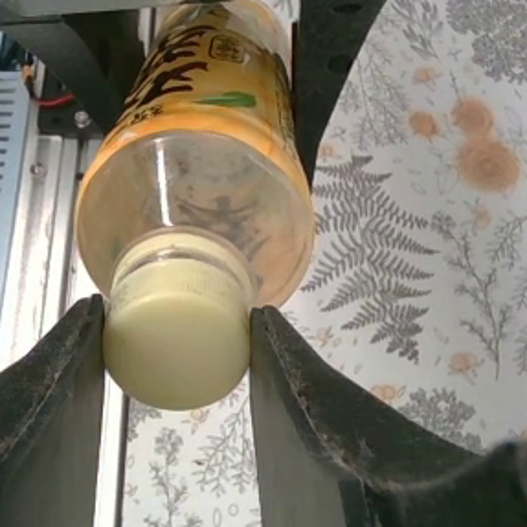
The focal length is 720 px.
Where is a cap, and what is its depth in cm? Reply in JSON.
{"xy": [180, 294], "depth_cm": 13.5}
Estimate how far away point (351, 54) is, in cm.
21.3
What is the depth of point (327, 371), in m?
0.104
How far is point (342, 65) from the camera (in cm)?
21.8
